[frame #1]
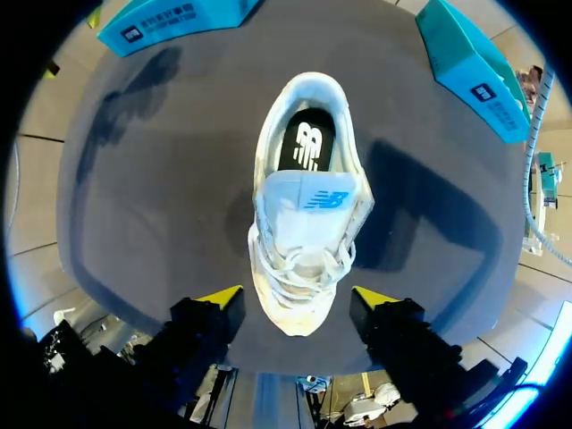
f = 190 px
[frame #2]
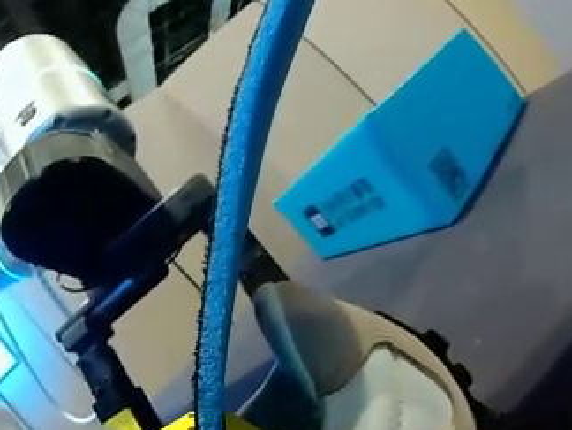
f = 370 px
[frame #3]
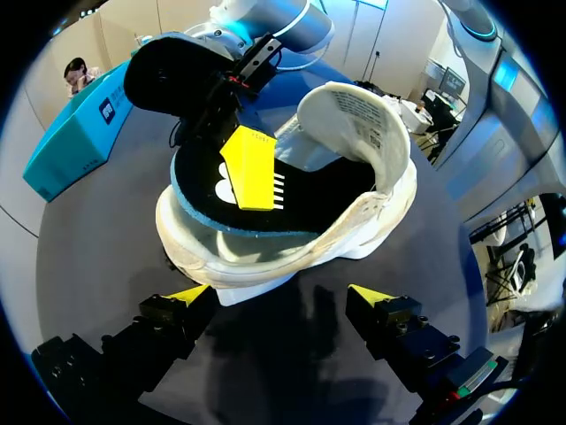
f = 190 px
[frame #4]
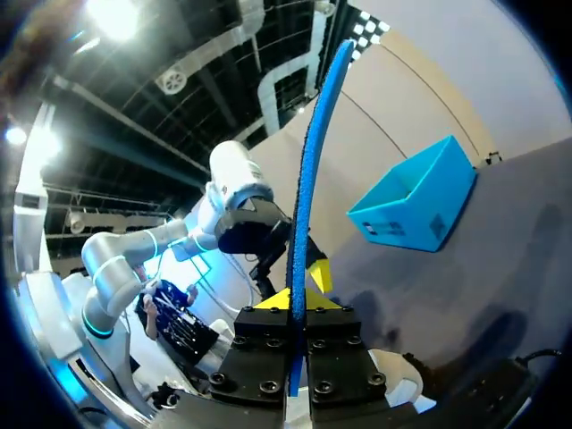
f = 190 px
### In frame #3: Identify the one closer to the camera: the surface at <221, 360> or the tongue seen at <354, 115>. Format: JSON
{"answer": "tongue seen at <354, 115>"}

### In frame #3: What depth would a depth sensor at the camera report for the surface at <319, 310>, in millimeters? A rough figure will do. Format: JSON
{"answer_mm": 171}

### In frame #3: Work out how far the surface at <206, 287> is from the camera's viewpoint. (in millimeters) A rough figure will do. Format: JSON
{"answer_mm": 101}

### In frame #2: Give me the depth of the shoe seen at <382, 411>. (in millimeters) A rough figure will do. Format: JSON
{"answer_mm": 91}

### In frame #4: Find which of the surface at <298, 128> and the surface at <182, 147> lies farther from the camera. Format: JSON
{"answer": "surface at <182, 147>"}

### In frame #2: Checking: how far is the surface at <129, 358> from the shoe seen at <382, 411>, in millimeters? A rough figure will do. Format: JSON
{"answer_mm": 1824}

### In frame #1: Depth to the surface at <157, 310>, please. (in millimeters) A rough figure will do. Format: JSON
{"answer_mm": 240}

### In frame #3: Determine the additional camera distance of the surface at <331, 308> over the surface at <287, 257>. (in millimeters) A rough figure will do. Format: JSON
{"answer_mm": 65}

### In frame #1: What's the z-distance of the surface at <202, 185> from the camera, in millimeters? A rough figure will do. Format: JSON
{"answer_mm": 229}

